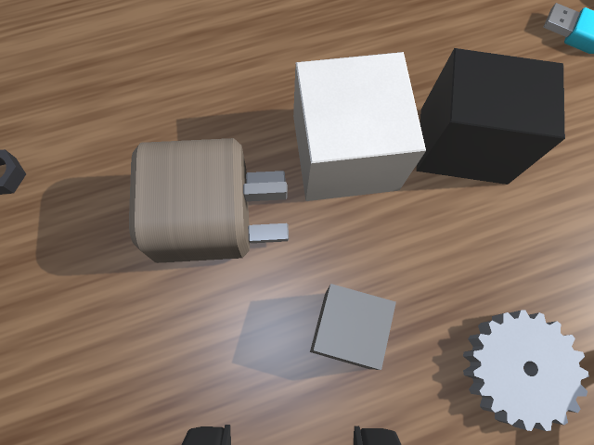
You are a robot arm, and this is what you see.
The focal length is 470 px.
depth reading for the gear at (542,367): 6.7 inches.
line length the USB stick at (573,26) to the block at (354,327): 6.9 inches.
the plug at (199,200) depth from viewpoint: 6.2 inches.
